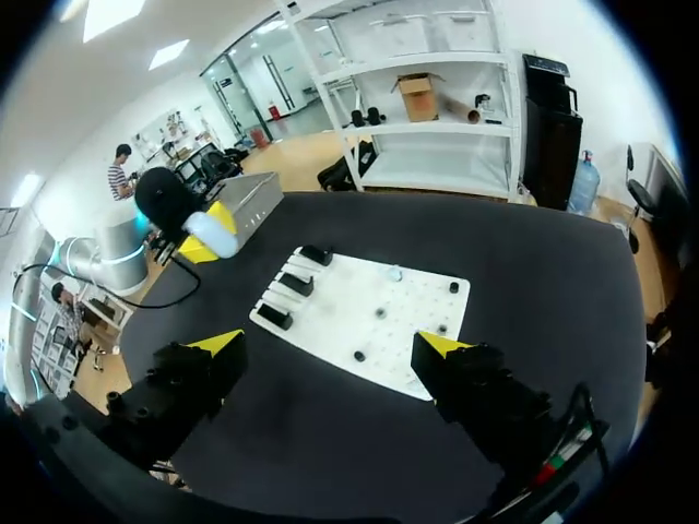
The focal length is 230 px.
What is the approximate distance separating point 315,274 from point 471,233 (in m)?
0.261

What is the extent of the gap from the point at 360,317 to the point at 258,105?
4798 millimetres

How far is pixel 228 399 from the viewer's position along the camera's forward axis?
0.263m

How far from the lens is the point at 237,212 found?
1.561 ft

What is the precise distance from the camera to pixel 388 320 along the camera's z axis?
0.274m

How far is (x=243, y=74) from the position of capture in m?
3.150

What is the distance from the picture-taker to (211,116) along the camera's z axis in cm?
353.2

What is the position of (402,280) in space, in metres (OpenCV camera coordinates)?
(0.091, 0.035, 0.306)

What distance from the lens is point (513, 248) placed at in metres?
0.274

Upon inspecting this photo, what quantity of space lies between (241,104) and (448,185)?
4.301m

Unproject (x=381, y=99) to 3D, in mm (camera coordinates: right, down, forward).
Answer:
(350, -1187, 1457)

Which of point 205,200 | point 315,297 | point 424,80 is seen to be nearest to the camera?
point 205,200

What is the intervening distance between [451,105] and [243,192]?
4.351ft

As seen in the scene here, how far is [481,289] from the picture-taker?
0.257 metres

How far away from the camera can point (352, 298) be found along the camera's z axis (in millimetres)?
313

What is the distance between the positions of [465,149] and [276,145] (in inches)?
137.18

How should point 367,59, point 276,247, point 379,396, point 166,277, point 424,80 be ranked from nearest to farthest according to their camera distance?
point 379,396
point 276,247
point 166,277
point 424,80
point 367,59

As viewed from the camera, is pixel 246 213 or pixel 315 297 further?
pixel 246 213

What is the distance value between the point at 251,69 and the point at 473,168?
161.82 inches

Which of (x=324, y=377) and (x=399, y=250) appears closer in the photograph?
(x=324, y=377)

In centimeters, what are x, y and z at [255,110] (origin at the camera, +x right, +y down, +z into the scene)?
(-160.5, -286.1, 373.9)

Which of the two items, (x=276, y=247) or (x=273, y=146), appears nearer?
(x=276, y=247)

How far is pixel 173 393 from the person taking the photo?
0.047 meters
